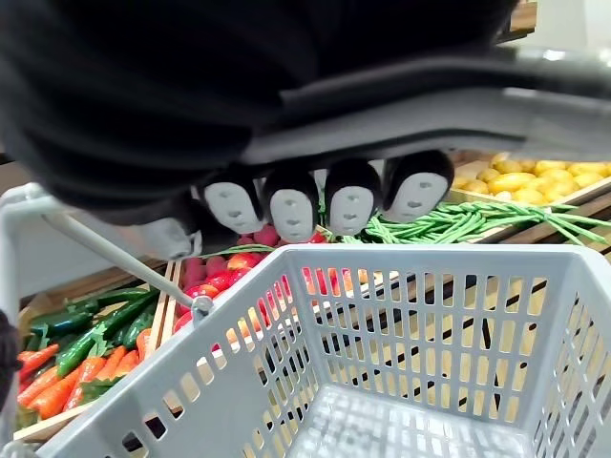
* **point <261, 203> depth value:** 8.6 cm
* **depth at point <547, 86>:** 5.4 cm
* **depth at point <92, 358>:** 56.5 cm
* **depth of point <247, 258>:** 68.6 cm
* **which nearer point <195, 349> or point <457, 180>:** point <195, 349>
* **point <472, 204> depth value:** 63.0 cm
* **point <472, 204> to point <195, 349> straight line:** 63.9 cm
